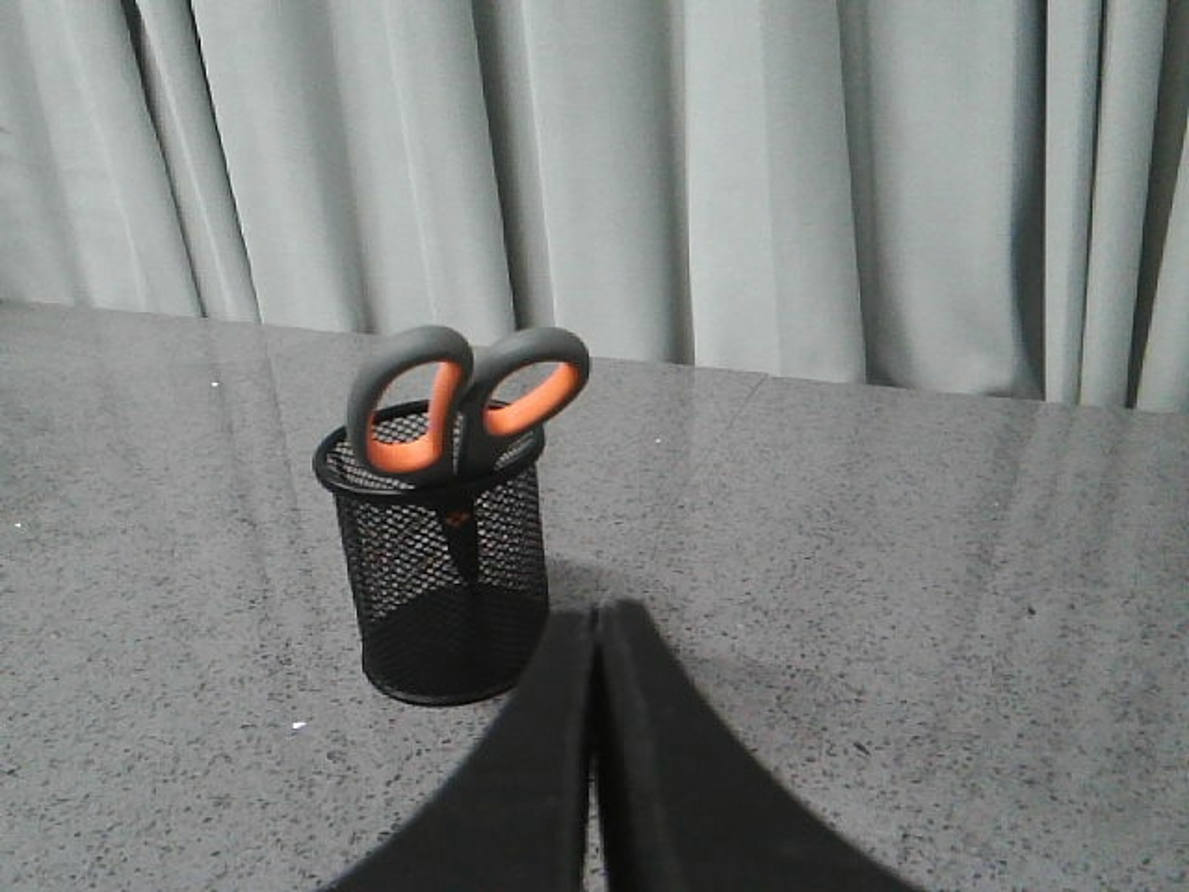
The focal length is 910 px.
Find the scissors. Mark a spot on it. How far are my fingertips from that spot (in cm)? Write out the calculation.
Where the fingertips would meet: at (607, 673), depth ≈ 11.7 cm
Scissors: at (439, 459), depth ≈ 30.7 cm
Ahead = object depth − fingertip depth = 30.7 − 11.7 = 19.0 cm
Right of the fingertips ≈ -5.6 cm
Down from the fingertips ≈ -2.1 cm
Total distance = √(ahead² + right² + down²) = √(19.0² + (-5.6)² + (-2.1)²) = 19.9 cm
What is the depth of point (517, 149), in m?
0.712
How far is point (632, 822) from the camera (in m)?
0.072
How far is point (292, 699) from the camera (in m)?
0.367
